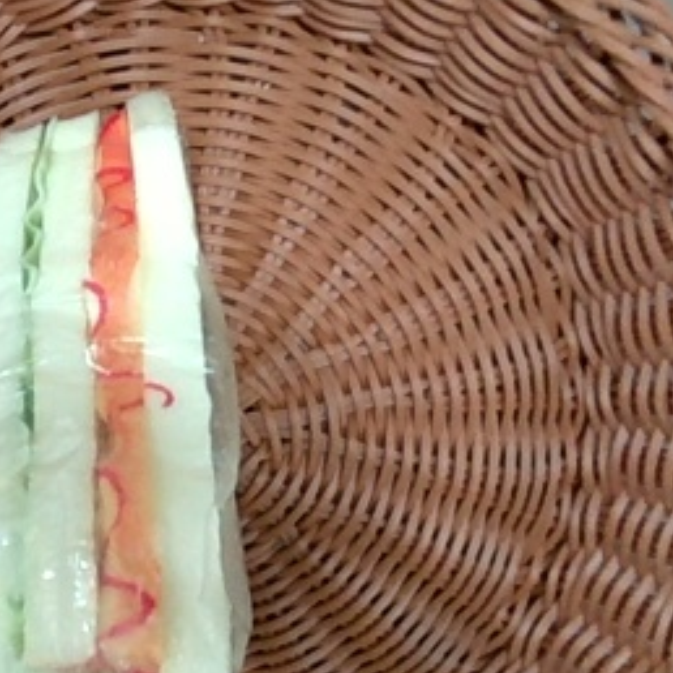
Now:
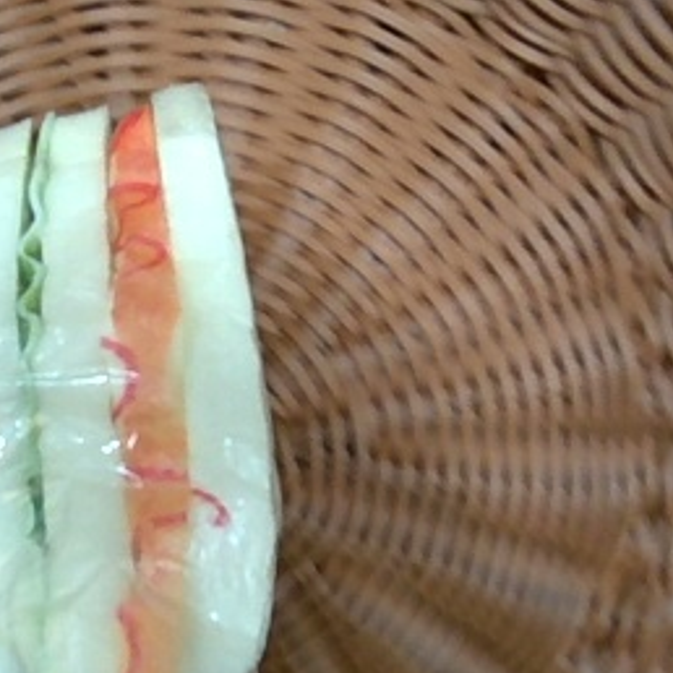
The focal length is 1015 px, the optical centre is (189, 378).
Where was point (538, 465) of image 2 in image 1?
[478, 444]
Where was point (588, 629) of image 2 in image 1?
[522, 584]
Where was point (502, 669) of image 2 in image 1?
[451, 616]
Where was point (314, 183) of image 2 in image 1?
[296, 213]
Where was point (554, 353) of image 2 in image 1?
[490, 352]
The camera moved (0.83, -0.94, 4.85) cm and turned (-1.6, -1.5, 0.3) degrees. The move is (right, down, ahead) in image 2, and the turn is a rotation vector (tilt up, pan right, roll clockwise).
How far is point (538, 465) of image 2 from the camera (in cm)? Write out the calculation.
Same point in image 1: (478, 444)
Lens distortion: small
Without the rotation = (478, 444) rotated by (1.6, 1.5, -0.3) degrees = (507, 414)
Shift in y = 414 - 465 = -51 px
Pixels from centre = 414 - 378 = 36 px
Depth = (focal length * move down - pixels from centre * move ahead) / shift = (1015 * (-0.94) - 36 * 4.85) / (-51) = (-954.1 - 174.6) / (-51) = -1128.7 / (-51) = 22.1 cm
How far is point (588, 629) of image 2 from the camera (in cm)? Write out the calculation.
Same point in image 1: (522, 584)
Lens distortion: small
Without the rotation = (522, 584) rotated by (1.6, 1.5, -0.3) degrees = (551, 555)
Shift in y = 555 - 629 = -74 px
Pixels from centre = 555 - 378 = 177 px
Depth = (focal length * move down - pixels from centre * move ahead) / shift = (1015 * (-0.94) - 177 * 4.85) / (-74) = (-954.1 - 858.45) / (-74) = -1812.55 / (-74) = 24.5 cm
